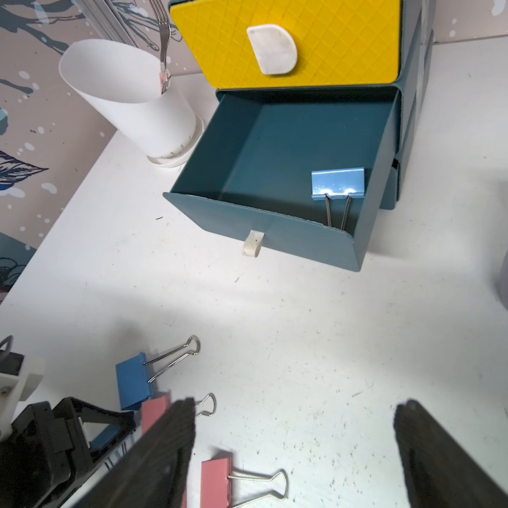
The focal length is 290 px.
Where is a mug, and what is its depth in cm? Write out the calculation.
Position in the image: (111, 71)
Edge pixels: (107, 119), (159, 61)
Size in pixels = √((159 - 107)² + (119 - 61)²) = 78 px
True size ≈ 12.2 cm
Depth = focal length × true size / size in pixels = 290 × 12.2 / 78 = 45.4 cm
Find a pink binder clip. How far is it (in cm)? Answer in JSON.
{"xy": [216, 470], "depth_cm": 26.8}
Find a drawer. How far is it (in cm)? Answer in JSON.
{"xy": [352, 37], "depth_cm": 20.0}
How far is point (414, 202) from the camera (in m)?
0.343
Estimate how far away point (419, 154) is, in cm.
37.2
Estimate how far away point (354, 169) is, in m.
0.268
